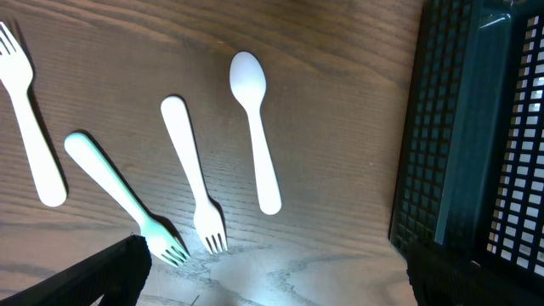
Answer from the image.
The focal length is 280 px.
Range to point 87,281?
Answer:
Somewhere near 68 millimetres.
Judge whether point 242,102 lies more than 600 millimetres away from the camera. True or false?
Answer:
False.
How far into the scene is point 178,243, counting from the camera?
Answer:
The depth is 270 millimetres.
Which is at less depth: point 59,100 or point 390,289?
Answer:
That's point 59,100.
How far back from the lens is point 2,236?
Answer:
Close to 256 millimetres.
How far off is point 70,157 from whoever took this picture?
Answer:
Its depth is about 256 millimetres.
